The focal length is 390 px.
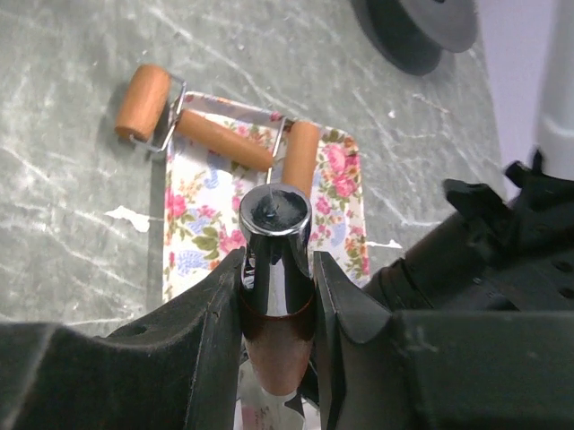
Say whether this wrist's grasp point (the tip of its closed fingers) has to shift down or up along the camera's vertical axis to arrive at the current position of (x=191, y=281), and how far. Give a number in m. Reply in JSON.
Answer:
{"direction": "down", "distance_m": 0.036}

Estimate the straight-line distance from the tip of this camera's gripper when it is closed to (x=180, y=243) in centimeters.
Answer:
19.4

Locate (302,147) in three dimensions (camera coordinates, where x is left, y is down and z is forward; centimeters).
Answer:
(-1.5, -6.6, 38.0)

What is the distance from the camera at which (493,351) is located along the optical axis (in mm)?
32

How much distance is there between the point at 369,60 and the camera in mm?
514

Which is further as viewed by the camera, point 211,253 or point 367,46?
point 367,46

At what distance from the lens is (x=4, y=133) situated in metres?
0.28

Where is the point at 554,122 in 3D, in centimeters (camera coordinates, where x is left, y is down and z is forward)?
(-8.0, -2.8, 11.3)

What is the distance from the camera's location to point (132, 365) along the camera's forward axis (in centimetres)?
4.7

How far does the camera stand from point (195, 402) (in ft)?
0.24

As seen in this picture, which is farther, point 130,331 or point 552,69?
point 552,69

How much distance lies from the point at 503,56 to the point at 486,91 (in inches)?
2.95

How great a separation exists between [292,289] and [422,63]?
56.8 centimetres

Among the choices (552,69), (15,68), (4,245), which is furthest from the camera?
(15,68)

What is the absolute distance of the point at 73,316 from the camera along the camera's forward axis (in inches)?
10.79

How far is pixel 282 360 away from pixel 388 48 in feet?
1.69

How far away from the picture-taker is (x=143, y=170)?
322mm

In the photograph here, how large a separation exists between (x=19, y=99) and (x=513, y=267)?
33.2cm

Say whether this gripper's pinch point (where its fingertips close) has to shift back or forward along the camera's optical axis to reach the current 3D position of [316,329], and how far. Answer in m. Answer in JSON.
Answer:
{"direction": "back", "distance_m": 0.025}

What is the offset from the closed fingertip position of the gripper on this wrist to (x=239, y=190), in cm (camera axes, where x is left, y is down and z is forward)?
(4.2, -4.1, 21.2)

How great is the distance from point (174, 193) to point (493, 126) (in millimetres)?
580

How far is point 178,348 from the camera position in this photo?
2.52 inches

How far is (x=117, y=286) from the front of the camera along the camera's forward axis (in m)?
0.29

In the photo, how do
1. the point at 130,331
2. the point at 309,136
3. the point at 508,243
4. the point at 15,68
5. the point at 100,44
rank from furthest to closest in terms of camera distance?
1. the point at 309,136
2. the point at 100,44
3. the point at 15,68
4. the point at 508,243
5. the point at 130,331

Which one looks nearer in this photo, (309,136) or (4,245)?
(4,245)

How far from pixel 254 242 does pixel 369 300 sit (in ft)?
0.11

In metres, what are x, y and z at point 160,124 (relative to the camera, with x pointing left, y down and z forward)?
(0.105, -0.075, 0.325)
